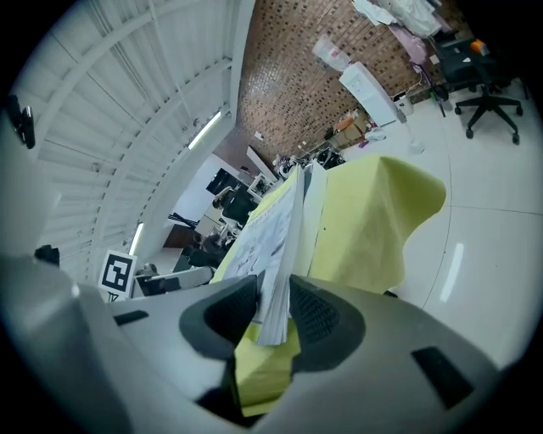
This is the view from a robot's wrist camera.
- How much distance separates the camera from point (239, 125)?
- 365 cm.
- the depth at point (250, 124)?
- 332 cm.
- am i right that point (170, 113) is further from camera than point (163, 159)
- No.
